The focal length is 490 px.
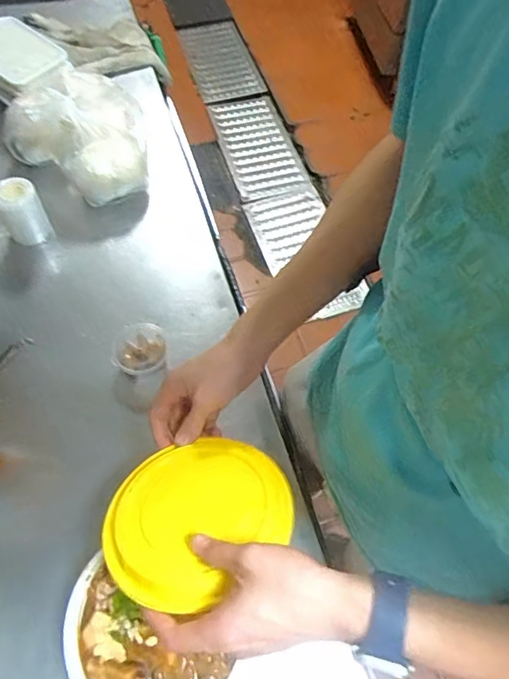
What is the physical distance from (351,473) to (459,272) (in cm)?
22.0

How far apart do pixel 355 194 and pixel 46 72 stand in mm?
647

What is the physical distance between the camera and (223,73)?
2.271 m

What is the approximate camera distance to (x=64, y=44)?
2.988 ft

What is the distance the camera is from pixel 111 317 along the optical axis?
0.680 m

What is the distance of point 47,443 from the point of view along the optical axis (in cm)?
66.0

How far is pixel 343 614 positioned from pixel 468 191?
258mm

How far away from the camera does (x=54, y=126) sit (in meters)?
0.710

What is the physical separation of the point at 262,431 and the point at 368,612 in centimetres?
33.4

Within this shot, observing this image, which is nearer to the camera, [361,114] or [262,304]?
[262,304]

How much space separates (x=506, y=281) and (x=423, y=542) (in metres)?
0.206

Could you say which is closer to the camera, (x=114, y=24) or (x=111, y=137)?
(x=111, y=137)

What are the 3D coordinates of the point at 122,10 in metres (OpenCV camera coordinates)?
(-0.278, -0.693, 1.024)

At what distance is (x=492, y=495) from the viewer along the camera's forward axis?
257 millimetres

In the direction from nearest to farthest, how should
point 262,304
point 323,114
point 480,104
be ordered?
point 480,104 < point 262,304 < point 323,114

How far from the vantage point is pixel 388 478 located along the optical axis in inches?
14.77

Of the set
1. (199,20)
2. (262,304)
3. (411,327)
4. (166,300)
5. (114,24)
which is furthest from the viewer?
(199,20)

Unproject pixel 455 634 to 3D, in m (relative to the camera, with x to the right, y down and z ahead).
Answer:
(0.119, 0.175, 0.298)

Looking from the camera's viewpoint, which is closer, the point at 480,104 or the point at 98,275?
the point at 480,104

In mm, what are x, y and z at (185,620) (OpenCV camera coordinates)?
(-51, 206, 361)

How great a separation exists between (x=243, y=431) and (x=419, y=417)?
35.7 cm

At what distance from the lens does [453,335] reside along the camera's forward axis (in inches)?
10.83

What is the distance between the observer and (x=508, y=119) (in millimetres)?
210
